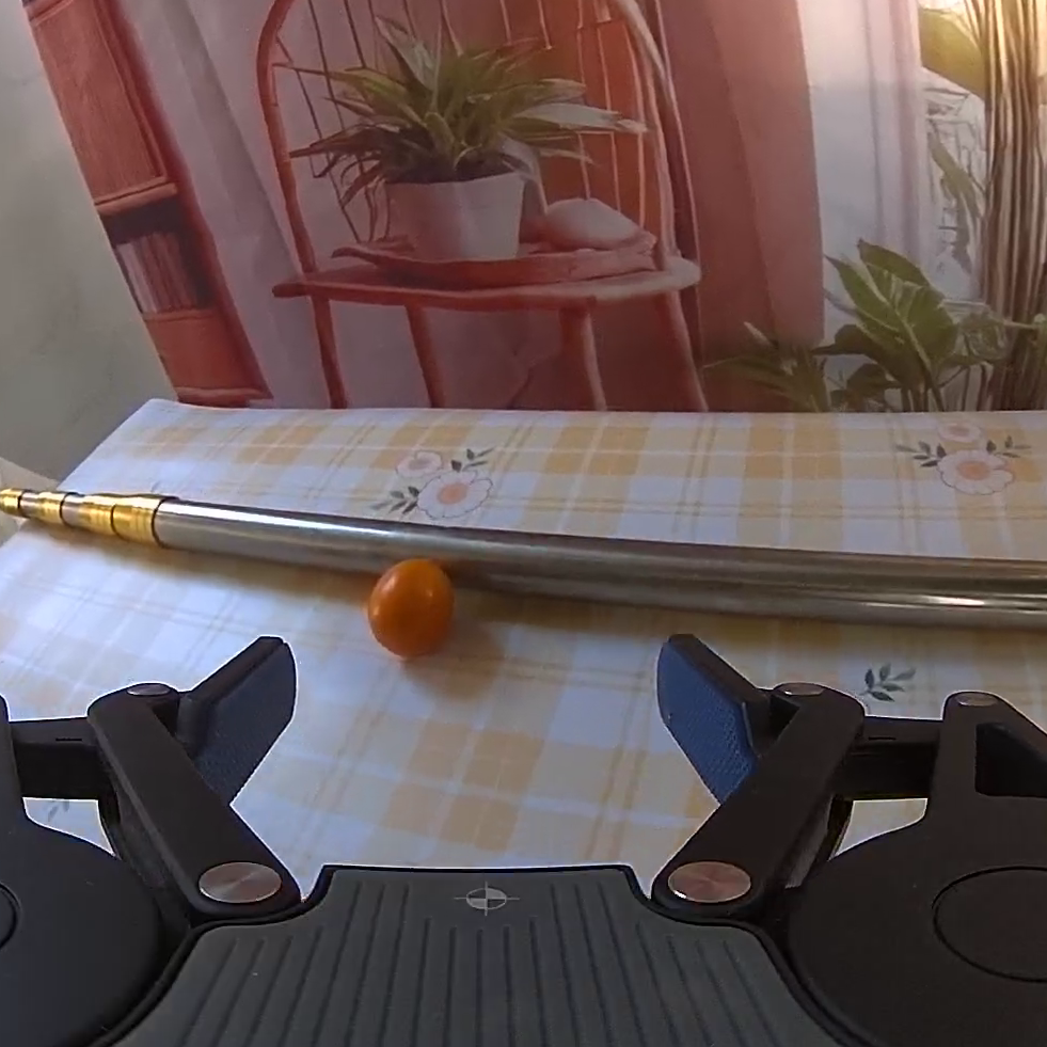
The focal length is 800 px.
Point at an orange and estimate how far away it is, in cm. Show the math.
Location: (409, 609)
Edges: (409, 559), (409, 657)
Apparent size = 657 - 559 = 98 px
Actual size ~ 4.0 cm
Distance from the camera = focal length * actual size / apparent size = 800 * 4.0 / 98 = 32.7 cm
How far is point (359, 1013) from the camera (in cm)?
4.2
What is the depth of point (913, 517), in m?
0.32
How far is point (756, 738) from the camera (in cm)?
9.4
